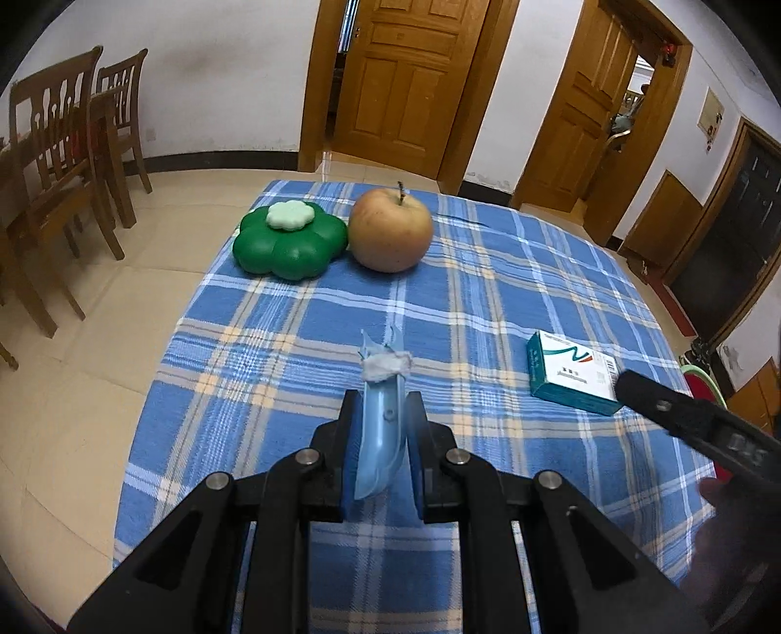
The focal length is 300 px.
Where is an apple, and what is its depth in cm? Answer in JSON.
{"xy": [391, 229], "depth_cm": 20.3}
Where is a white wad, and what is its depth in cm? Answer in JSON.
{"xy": [386, 366], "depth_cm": 12.3}
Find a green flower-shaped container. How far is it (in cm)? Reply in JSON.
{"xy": [288, 239], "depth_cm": 20.7}
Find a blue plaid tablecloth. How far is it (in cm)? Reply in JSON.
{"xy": [293, 332], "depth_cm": 18.6}
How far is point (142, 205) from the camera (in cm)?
119.5
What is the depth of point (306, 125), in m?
1.386
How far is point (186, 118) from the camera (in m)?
1.221
